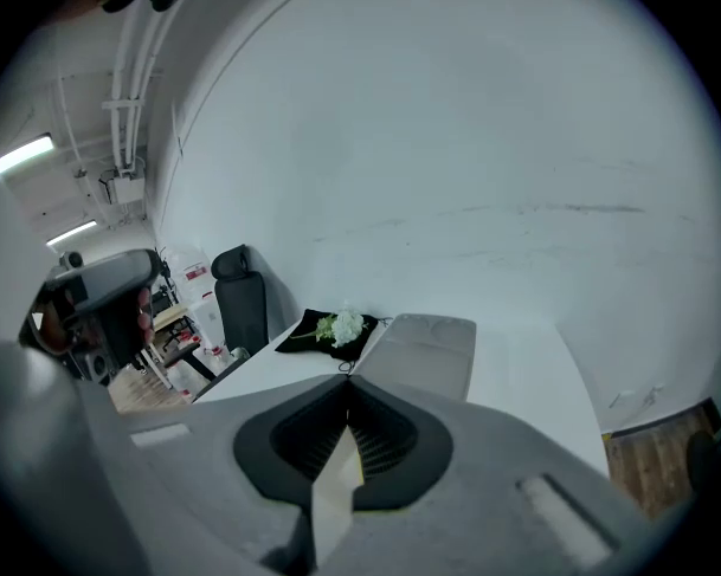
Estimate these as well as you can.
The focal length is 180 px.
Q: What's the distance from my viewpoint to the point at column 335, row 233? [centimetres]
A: I'd estimate 56.0 centimetres.
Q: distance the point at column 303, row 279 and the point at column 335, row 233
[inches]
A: Close to 10.2 inches.
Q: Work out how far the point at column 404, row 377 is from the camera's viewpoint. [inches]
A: Close to 11.2 inches.
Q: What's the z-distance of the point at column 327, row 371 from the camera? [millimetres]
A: The depth is 451 millimetres.
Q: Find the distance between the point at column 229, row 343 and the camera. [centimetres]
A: Close to 95.8 centimetres.
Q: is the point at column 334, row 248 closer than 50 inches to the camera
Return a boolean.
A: true
